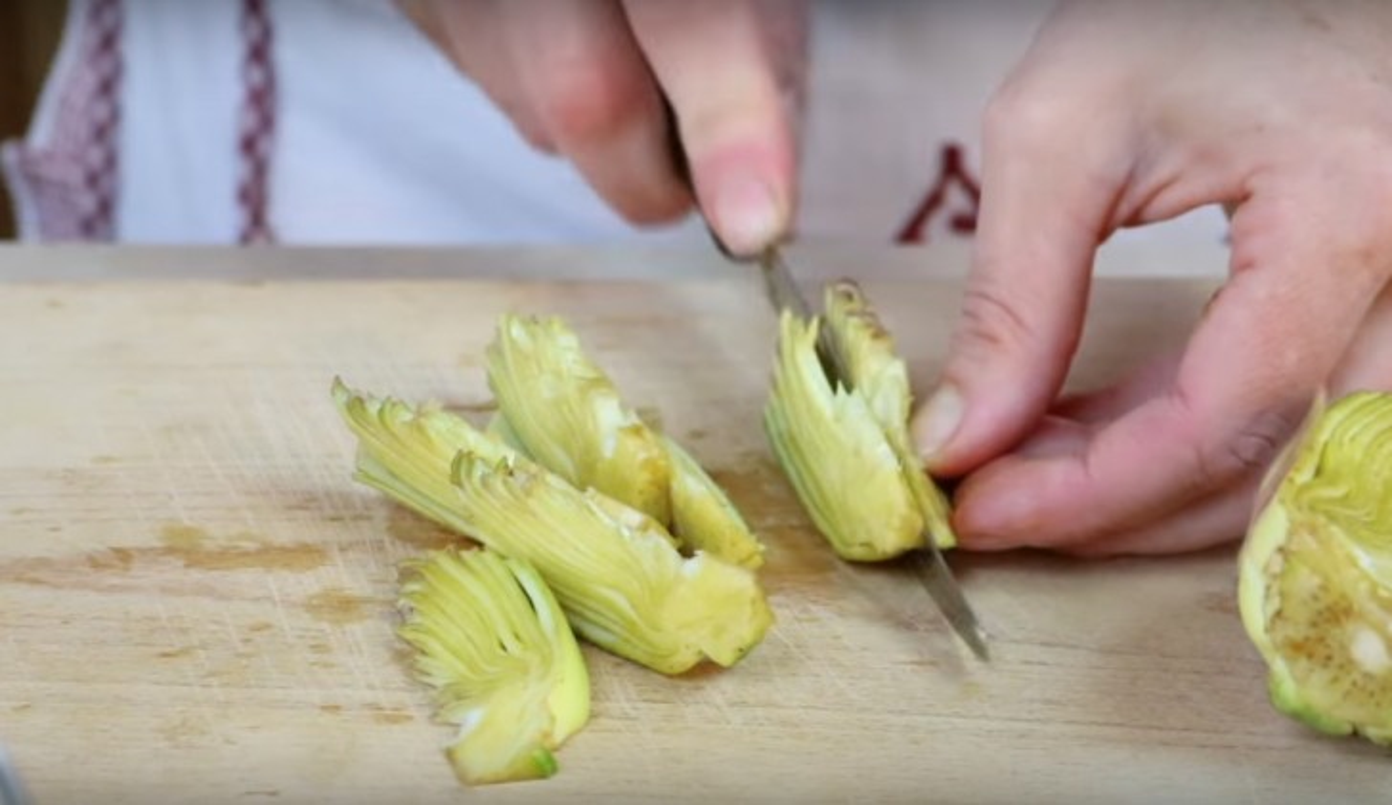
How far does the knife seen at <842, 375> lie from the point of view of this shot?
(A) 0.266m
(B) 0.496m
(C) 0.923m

(B)

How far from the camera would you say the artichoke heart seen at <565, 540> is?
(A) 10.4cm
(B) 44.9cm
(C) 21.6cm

(B)

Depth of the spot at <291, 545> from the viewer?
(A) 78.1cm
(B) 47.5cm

(B)

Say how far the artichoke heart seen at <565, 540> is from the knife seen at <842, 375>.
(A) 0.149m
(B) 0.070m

(B)

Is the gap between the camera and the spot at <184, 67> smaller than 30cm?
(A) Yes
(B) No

(B)

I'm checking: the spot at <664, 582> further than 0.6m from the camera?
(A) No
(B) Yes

(A)

